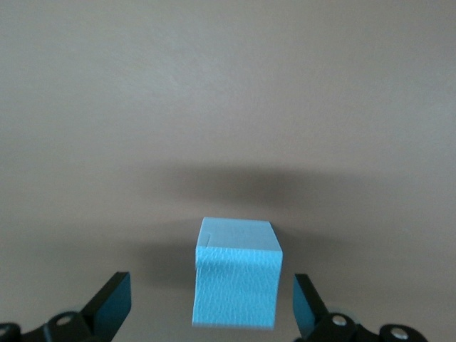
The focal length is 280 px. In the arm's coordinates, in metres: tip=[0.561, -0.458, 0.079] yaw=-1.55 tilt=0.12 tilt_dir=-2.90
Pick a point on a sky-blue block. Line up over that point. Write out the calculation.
Sky-blue block: pixel (237, 274)
Going straight down, the gripper lands at: (213, 264)
Gap right in the image ≈ 0.016 m
Gap up in the image ≈ -0.007 m
Image right, in the arm's axes = (cos(yaw), sin(yaw)) = (cos(-1.55), sin(-1.55)) = (0.021, -1.000)
Image up, in the arm's axes = (-sin(yaw), cos(yaw)) = (1.000, 0.021)
Move = gap right × image right + gap up × image up = 0.016 × (0.021, -1.000) + (-0.007) × (1.000, 0.021) = (-0.007, -0.016) m
Goal = tip + move = (0.561, -0.458) + (-0.007, -0.016) = (0.554, -0.474) m
Distance to move = √((-0.007)² + (-0.016)²) = 0.017 m
Already lined up (within 0.02 m)? 0.017 < 0.02, so yes
